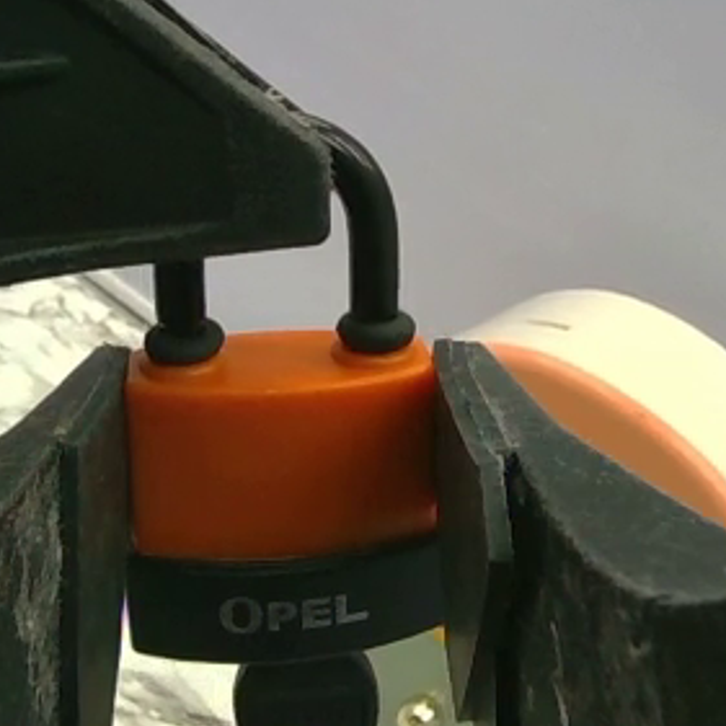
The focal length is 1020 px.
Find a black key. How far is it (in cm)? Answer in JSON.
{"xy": [321, 704], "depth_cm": 14.6}
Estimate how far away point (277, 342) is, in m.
0.140
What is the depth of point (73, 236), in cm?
12.1
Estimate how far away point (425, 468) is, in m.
0.135
